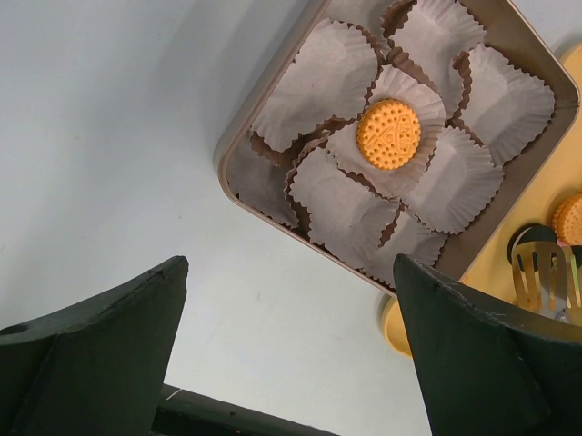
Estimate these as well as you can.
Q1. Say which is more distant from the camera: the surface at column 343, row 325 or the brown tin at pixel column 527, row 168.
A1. the surface at column 343, row 325

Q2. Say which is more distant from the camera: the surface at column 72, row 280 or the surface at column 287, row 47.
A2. the surface at column 72, row 280

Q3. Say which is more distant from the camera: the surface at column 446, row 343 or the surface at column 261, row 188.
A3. the surface at column 261, row 188

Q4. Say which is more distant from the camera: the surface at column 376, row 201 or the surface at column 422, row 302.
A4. the surface at column 376, row 201

